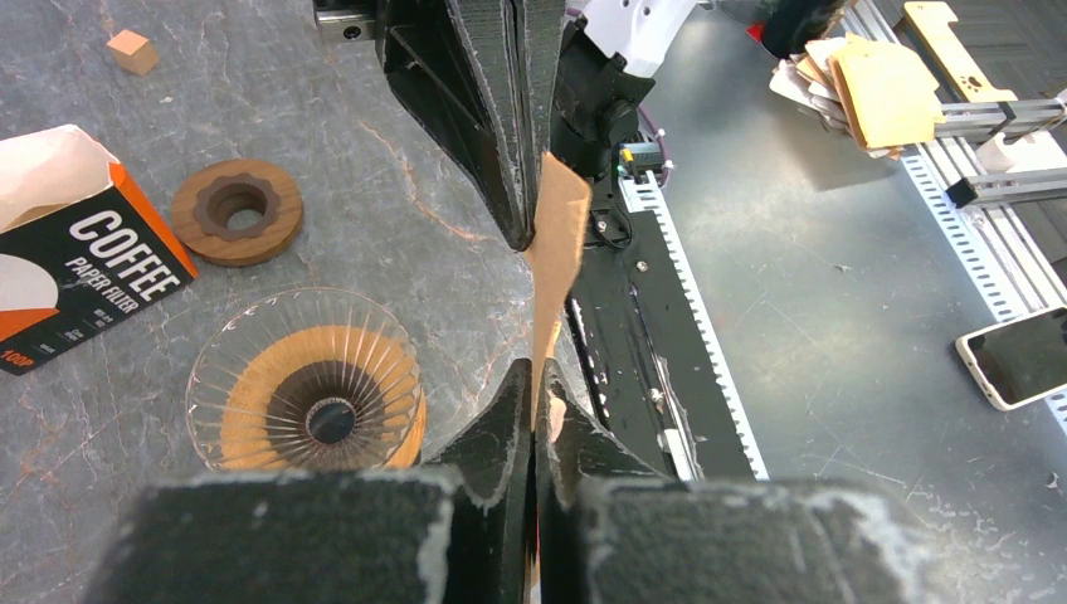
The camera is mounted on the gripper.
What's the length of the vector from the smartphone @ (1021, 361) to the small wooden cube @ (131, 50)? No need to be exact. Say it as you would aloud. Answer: Thirty-six inches
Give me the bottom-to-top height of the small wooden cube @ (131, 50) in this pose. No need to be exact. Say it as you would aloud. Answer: One inch
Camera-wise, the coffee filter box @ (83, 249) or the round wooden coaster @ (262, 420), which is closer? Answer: The round wooden coaster
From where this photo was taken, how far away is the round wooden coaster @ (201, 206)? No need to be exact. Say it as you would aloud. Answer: Seventeen inches
